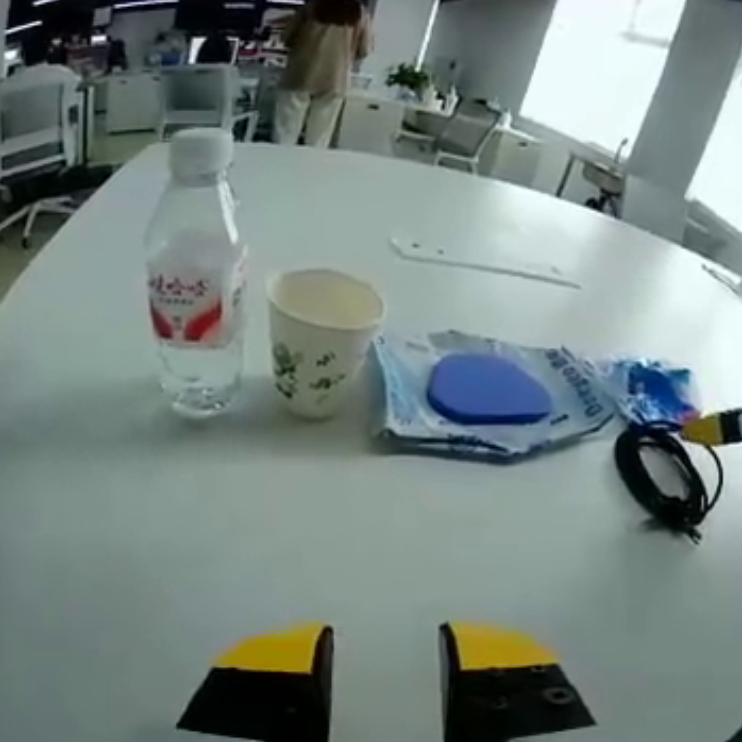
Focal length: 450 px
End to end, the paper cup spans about 0.098 metres.
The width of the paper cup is 0.058 metres.
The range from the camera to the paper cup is 0.255 metres.
